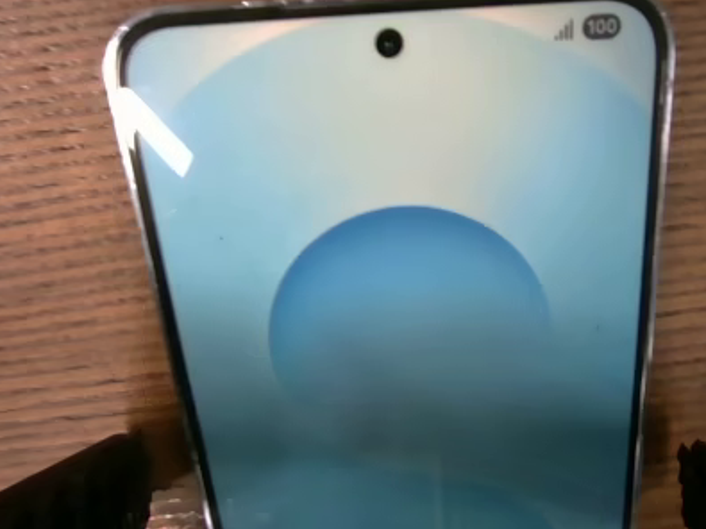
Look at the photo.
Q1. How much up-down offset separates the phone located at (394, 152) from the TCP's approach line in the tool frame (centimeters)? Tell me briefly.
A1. Should be 5.2 cm up.

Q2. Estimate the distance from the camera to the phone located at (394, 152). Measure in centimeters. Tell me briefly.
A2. About 7.7 cm from the camera.

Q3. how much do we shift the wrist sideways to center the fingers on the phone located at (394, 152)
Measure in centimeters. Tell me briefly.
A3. For the phone located at (394, 152): 0.4 cm to the left.

